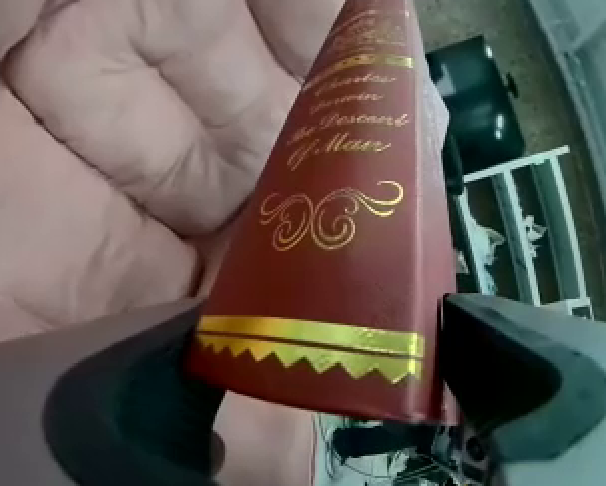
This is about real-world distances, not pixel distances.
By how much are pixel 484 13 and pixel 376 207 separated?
3.690 metres

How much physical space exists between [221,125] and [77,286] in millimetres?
263

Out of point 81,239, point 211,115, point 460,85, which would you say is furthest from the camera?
point 460,85

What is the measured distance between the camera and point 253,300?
0.316 feet

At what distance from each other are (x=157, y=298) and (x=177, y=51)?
0.996 ft

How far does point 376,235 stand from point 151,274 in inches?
14.54

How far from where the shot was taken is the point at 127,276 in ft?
1.192

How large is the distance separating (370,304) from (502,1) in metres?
3.855

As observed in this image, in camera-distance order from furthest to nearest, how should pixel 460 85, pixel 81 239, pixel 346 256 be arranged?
pixel 460 85
pixel 81 239
pixel 346 256

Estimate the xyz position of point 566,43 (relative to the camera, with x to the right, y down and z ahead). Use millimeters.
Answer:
(2707, -1852, 1941)

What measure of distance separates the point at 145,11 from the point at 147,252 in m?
0.290

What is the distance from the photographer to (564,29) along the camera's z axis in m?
1.906

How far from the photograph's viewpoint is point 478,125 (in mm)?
2284

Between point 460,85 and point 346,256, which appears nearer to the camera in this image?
point 346,256

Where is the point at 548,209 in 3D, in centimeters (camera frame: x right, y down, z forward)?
(227.3, -17.3, 233.1)

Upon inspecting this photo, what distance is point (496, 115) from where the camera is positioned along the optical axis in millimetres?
2202

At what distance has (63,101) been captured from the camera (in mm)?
258

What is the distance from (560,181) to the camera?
6.387ft

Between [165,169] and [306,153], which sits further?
[165,169]

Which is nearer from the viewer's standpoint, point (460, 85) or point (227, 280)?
point (227, 280)

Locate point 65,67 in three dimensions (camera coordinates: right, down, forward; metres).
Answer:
(-0.251, -0.157, 0.237)

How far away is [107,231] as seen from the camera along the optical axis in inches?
13.94

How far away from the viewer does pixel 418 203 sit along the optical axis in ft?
0.311
